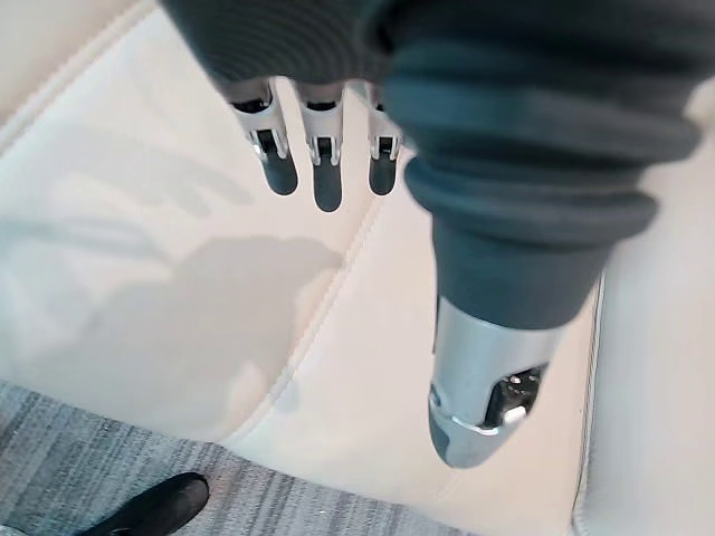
What depth would a depth sensor at the camera report for the spot at pixel x=472, y=323? Give it in cm. Roughly is fine. Spell it out.
Answer:
Six centimetres
The spot at pixel x=121, y=143 and the spot at pixel x=321, y=151: distance? Give it in cm. Roughly is fine. Spell it out.
Answer:
Eleven centimetres
Where along the depth axis is the spot at pixel x=321, y=151, counting from the camera? Give it in cm. Roughly is fine. Spell it out.
Answer:
Fifteen centimetres
Could you estimate how much farther the spot at pixel x=121, y=143 is from the camera than the spot at pixel x=447, y=433? Give it in cm. Roughly is fine. Spell it out.
Answer:
Ten centimetres
Find the distance between the spot at pixel x=326, y=352 and the camera. Give it in cm. Roughly is fine. Spell it out.
Answer:
Twenty-three centimetres
Distance of the spot at pixel x=92, y=31 from the lens? Give it in cm. Roughly is fine. Spell it out.
Answer:
Seventeen centimetres
how far away is the spot at pixel x=298, y=376 from the camera in this shot
Give it in cm. Roughly is fine. Spell it out.
Answer:
Twenty-two centimetres
